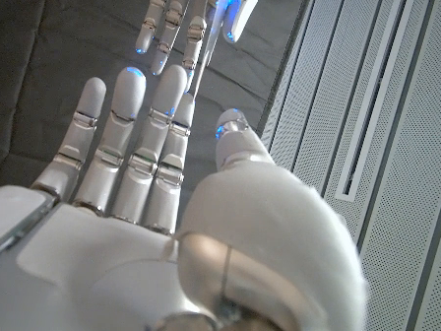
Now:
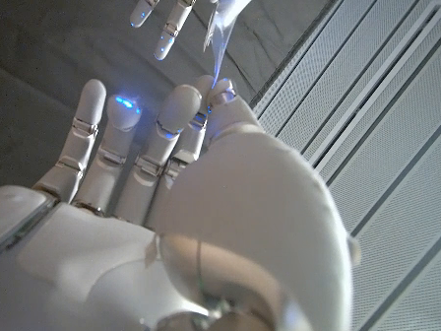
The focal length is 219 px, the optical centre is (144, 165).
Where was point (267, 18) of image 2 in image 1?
[250, 34]
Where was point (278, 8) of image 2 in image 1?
[257, 23]
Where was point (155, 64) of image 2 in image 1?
hidden
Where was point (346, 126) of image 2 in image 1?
[374, 98]
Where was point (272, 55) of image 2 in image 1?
[267, 62]
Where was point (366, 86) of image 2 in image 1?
[376, 54]
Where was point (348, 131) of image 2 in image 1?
[379, 102]
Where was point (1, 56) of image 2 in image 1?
[32, 148]
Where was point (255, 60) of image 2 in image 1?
[253, 72]
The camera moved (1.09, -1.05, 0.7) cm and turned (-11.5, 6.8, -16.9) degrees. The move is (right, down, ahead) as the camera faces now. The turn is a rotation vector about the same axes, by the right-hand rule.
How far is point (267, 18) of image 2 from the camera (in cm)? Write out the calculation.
Match in image 1: (250, 34)
Lens distortion: small, but non-square pixels can throw off triangulation
Depth by eye ~ 66.6 cm
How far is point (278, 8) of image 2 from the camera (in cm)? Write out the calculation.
Match in image 1: (257, 23)
Lens distortion: small, but non-square pixels can throw off triangulation
Depth by eye ~ 66.7 cm
